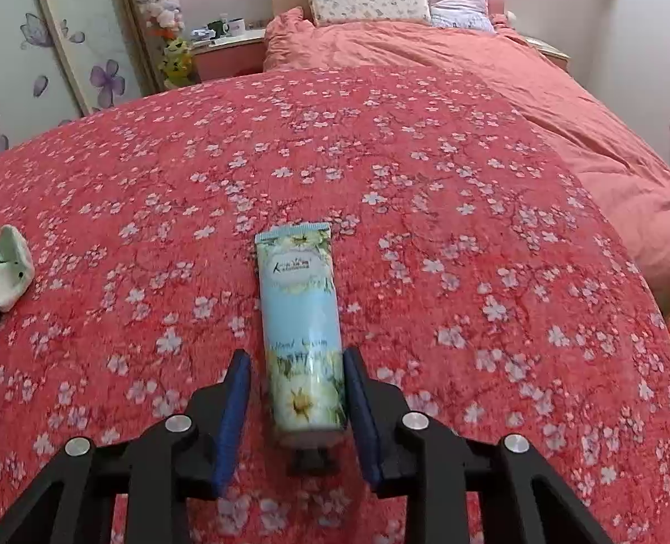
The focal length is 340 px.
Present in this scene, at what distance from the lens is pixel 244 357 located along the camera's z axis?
107 mm

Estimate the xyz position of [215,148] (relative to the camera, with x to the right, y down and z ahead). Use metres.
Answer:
(-0.085, -0.091, 0.228)

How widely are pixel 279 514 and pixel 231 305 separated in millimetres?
89

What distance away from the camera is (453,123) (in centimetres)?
24.5

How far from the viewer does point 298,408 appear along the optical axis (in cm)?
9.5

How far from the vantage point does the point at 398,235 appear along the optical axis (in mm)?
169

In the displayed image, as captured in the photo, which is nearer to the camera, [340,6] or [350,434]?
[350,434]

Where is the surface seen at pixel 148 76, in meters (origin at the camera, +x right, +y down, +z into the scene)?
(-1.176, -1.283, 1.717)

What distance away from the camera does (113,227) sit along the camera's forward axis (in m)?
0.180

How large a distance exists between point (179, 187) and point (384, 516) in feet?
0.687

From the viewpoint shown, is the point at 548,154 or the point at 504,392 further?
the point at 548,154

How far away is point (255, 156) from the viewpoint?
0.713 ft

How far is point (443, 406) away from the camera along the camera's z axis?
11.6 centimetres

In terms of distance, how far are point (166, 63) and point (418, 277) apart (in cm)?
215.4

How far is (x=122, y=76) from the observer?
141.7cm

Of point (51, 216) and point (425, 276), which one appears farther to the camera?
point (51, 216)

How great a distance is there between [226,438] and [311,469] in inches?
1.71

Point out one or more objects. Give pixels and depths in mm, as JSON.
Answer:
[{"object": "hand cream tube", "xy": [301, 323], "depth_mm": 111}]
